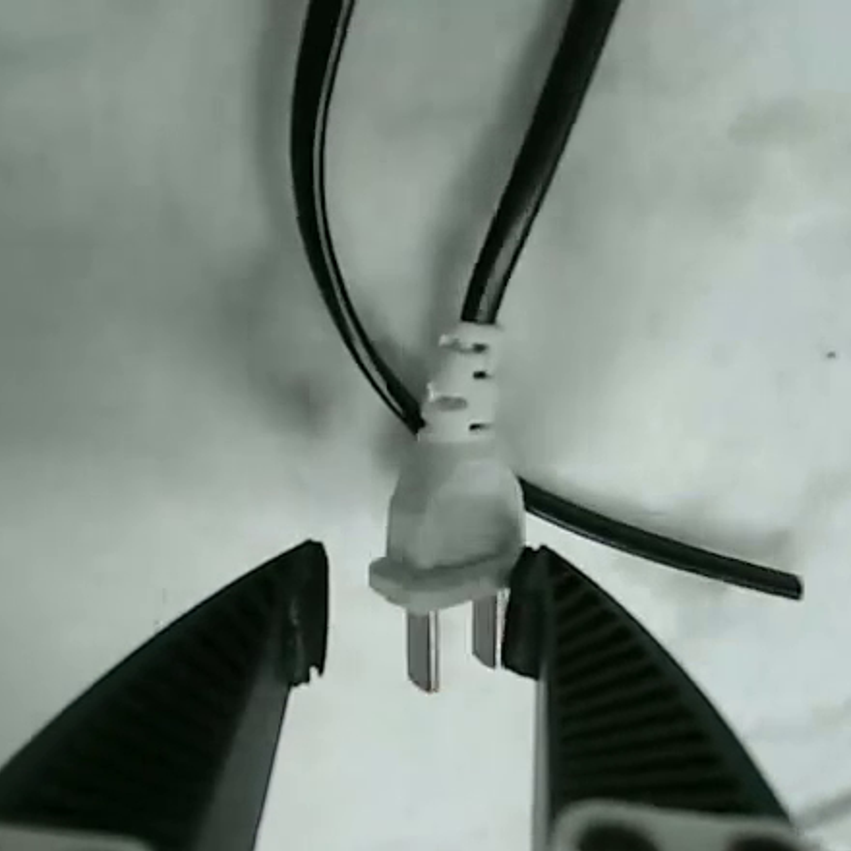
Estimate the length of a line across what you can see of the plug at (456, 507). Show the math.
Physical span: about 1.9 cm
Endpoints: (393, 494), (524, 521)
Span in pixels = sqrt((524 - 393)^2 + (521 - 494)^2) = 134 px
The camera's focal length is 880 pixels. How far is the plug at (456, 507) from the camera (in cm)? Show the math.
Depth = focal length * physical span / span in pixels = 880 * 1.9 / 134 = 12.5 cm
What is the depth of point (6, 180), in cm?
11.8
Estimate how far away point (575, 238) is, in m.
0.122
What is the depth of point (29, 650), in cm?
15.4
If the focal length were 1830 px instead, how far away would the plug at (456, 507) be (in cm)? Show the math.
Depth = focal length * physical span / span in pixels = 1830 * 1.9 / 134 = 25.9 cm
